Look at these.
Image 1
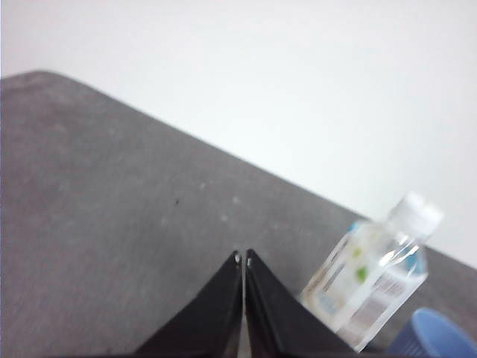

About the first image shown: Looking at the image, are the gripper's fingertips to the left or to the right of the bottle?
Left.

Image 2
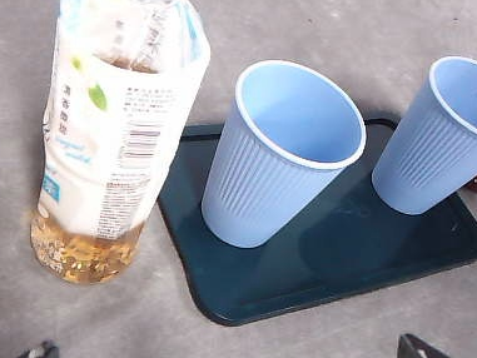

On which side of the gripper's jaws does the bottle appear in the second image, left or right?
Left.

